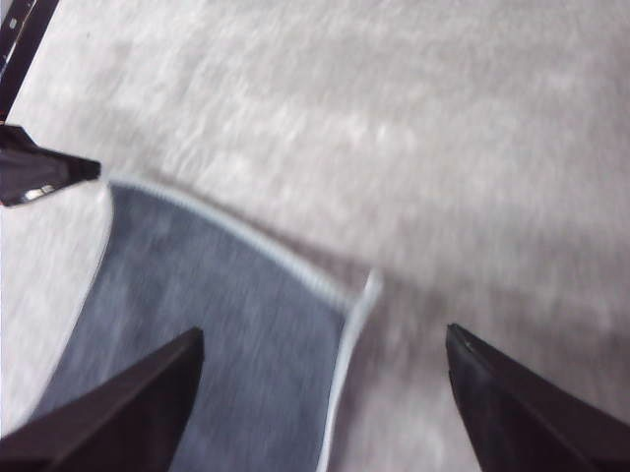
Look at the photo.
8 centimetres — is the point at (371,176) closer than that to the camera? Format: JSON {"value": false}
Relative to the camera, is the point at (141,75) nearer than the point at (272,153)? Format: JSON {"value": false}
Is the camera closer to the point at (518,17) than to the point at (121,23)? Format: JSON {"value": true}
